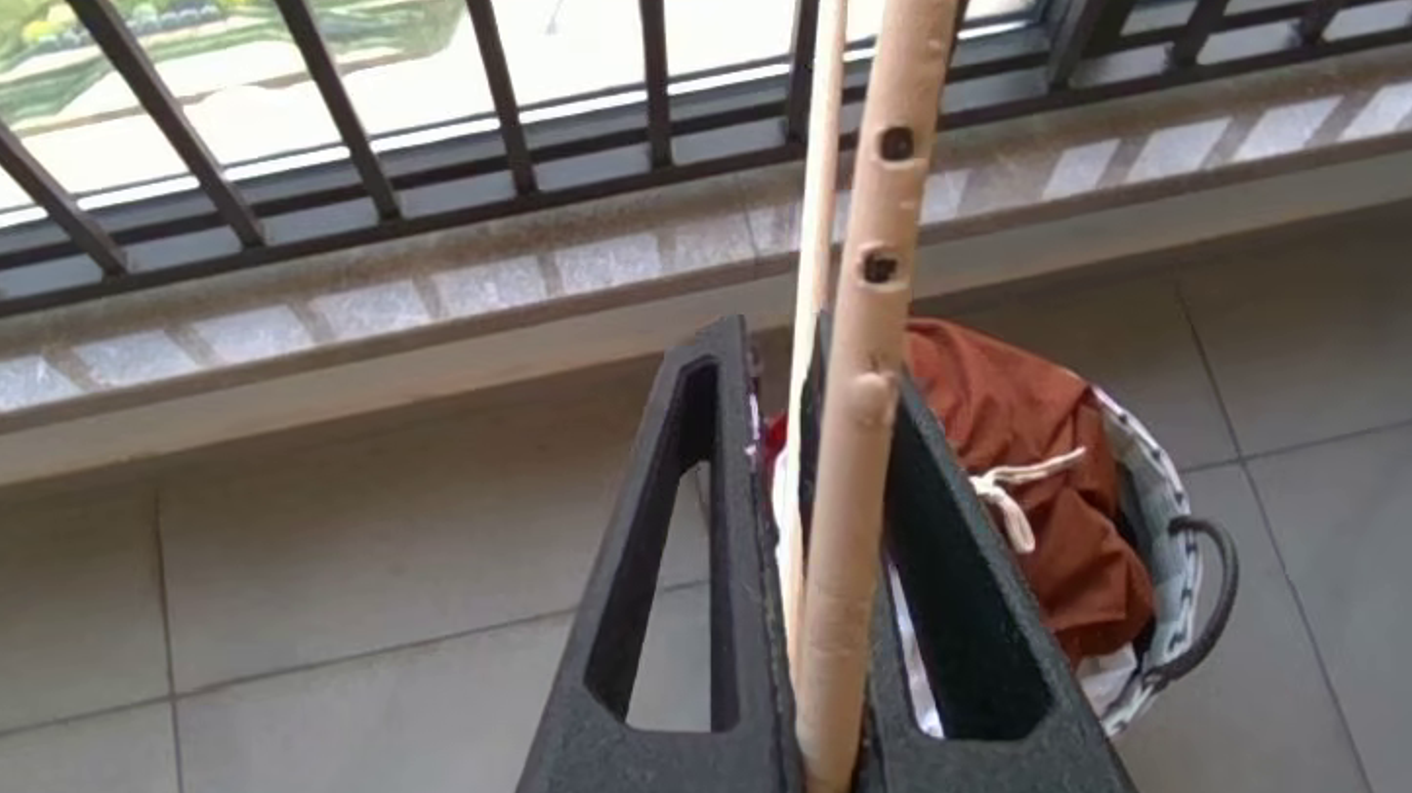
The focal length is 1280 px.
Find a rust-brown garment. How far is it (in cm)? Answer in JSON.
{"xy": [1016, 405], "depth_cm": 98.4}
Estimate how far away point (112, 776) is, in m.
1.340
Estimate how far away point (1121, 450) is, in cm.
108.3
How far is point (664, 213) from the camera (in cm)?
122.8
